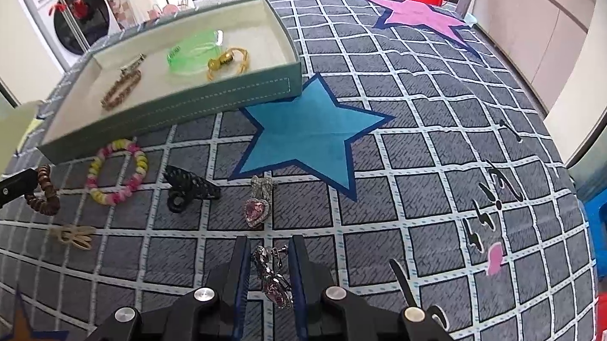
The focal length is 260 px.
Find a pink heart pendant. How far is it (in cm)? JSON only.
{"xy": [256, 210], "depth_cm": 16.2}
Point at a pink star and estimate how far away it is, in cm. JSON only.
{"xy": [400, 12], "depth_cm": 31.3}
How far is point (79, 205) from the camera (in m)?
0.195
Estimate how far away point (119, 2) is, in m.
1.332
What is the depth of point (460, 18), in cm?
31.0
